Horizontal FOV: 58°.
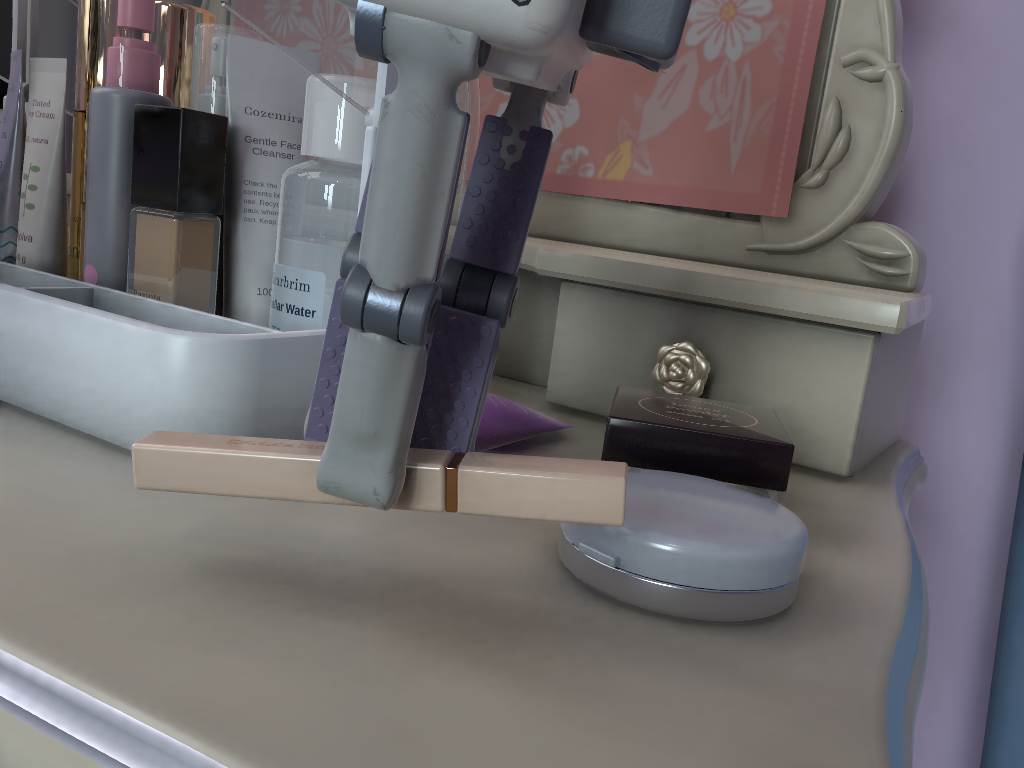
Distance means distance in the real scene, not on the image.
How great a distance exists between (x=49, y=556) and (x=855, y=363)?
0.338m

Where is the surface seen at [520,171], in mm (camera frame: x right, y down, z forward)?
(2, -54, 238)

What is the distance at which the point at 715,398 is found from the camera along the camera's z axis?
1.525 ft

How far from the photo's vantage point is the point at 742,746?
7.87 inches

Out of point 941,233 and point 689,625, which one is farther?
point 941,233

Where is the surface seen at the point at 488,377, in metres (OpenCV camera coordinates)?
(-0.006, -0.002, 0.243)

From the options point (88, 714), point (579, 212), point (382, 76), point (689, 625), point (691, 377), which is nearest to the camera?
point (88, 714)

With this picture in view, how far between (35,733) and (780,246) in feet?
1.516

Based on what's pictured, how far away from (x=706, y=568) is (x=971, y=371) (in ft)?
1.729

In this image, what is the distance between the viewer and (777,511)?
29.4 centimetres

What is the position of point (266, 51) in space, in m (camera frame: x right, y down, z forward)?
(-0.116, -0.157, 0.439)

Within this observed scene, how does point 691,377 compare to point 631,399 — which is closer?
point 631,399

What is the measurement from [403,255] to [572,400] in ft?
1.037

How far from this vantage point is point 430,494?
9.26 inches

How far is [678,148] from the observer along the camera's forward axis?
57.3cm

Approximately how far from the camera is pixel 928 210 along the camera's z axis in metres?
0.697

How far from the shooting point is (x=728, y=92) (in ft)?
1.817

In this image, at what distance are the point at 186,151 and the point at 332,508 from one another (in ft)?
0.607

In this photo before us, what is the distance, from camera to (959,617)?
713 mm

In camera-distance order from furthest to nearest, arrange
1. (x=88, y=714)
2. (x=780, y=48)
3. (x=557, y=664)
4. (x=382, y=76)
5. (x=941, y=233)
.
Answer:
(x=941, y=233), (x=780, y=48), (x=382, y=76), (x=557, y=664), (x=88, y=714)

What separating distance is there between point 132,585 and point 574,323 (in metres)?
0.307

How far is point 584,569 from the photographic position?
0.274m

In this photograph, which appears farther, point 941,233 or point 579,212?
point 941,233
